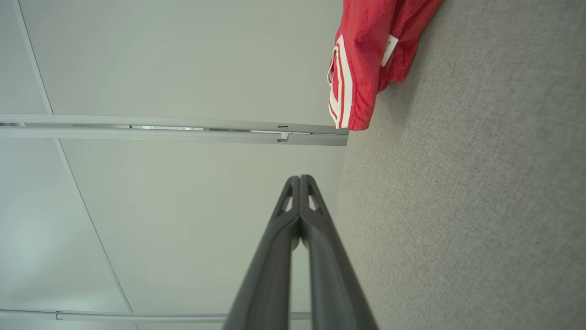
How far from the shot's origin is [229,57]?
0.630 m

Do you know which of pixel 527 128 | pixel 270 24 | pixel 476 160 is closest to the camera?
pixel 527 128

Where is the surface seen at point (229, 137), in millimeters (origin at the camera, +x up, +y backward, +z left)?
(82, -719, 199)

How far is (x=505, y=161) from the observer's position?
0.118 m

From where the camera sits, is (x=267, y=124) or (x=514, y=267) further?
(x=267, y=124)

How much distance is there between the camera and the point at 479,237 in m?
0.133

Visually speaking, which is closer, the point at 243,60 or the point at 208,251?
the point at 243,60

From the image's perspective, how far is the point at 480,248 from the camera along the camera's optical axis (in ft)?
0.434

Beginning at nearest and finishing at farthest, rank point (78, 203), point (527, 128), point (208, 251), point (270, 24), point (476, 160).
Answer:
point (527, 128) → point (476, 160) → point (270, 24) → point (78, 203) → point (208, 251)

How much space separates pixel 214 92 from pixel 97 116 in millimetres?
337

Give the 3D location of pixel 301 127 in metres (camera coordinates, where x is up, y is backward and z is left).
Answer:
(0.118, -0.746, -0.030)

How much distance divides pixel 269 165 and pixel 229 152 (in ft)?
0.464

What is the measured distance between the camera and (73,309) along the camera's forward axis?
93.1cm

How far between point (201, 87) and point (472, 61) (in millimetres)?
659

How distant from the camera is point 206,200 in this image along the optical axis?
2.656 feet

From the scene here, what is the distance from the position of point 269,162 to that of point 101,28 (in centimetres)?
58.3

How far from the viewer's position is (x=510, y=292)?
0.379 feet

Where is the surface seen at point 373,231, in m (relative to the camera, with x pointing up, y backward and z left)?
(-0.076, -0.248, -0.091)

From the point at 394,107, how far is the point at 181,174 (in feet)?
2.347

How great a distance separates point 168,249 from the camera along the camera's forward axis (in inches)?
34.93

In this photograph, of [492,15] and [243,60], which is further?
[243,60]

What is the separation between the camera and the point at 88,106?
62.4 cm

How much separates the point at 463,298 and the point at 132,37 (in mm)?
802
